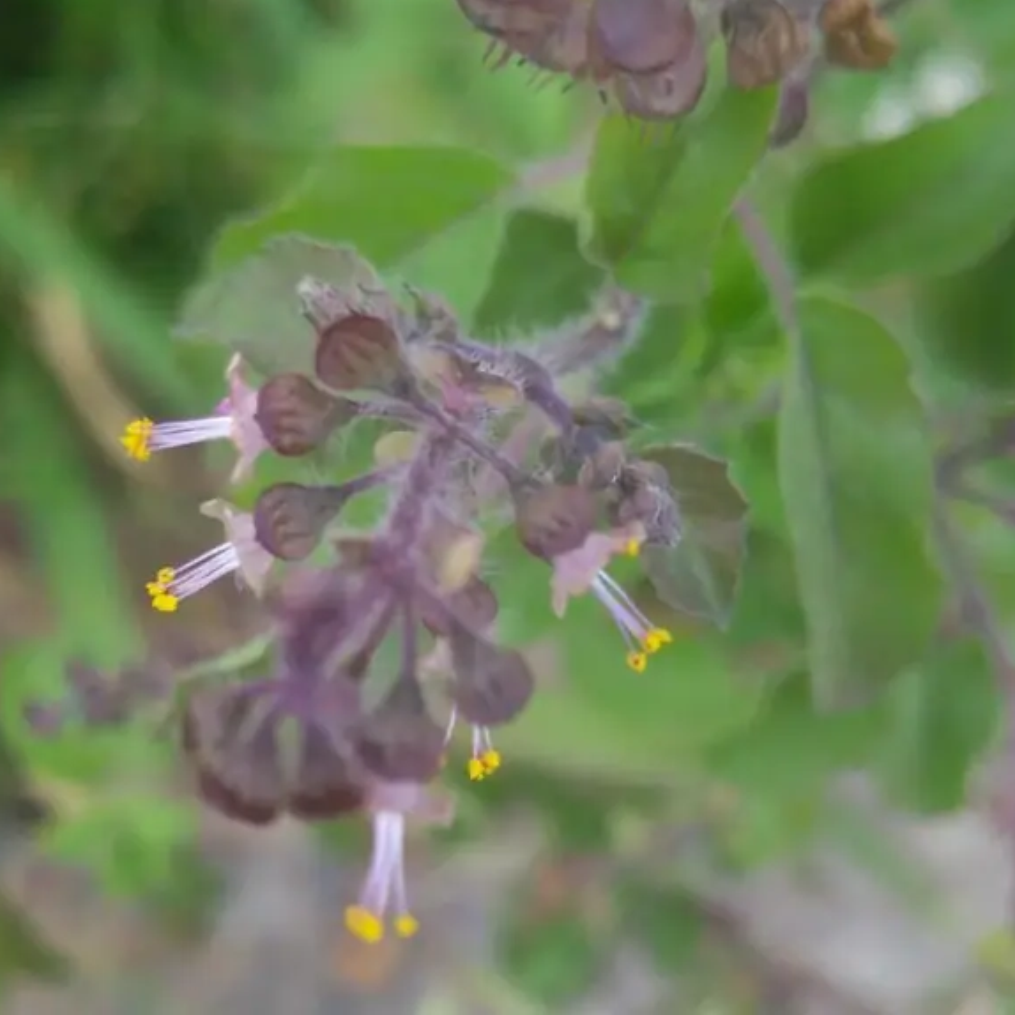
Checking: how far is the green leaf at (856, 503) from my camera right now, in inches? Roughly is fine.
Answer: 6 in.
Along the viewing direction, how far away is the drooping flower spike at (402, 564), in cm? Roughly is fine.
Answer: 13 cm.
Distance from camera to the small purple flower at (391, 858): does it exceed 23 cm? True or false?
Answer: False.
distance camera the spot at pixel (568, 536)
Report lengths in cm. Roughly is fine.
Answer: 12 cm.
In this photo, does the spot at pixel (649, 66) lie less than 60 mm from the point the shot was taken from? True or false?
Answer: False.
